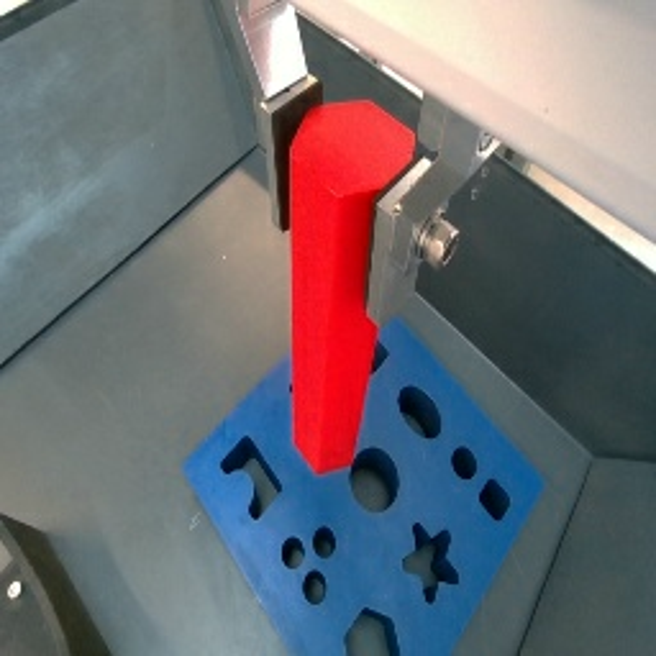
1. Work out whether the spot at (483, 270) or the spot at (213, 103) is the more distant one. Answer in a sentence.
My answer is the spot at (213, 103).
2. How far does the spot at (244, 90) lie from the point of view of this shot in cm? Answer in a sentence.
That's 55.4 cm.
3. How far off is the spot at (329, 436) from whoever took this picture in cm? Tell me briefly.
Roughly 20.3 cm from the viewpoint.
4. Determine the distance from the spot at (329, 436) to the spot at (634, 278). [cm] Tell me briefly.
Close to 29.4 cm.
5. Depth estimate for the spot at (634, 278), please. [cm] Answer in a sentence.
It's about 32.9 cm away.
6. Is the distance from the camera to the spot at (285, 239) greater than the distance to the spot at (582, 554)? (yes/no)
Yes
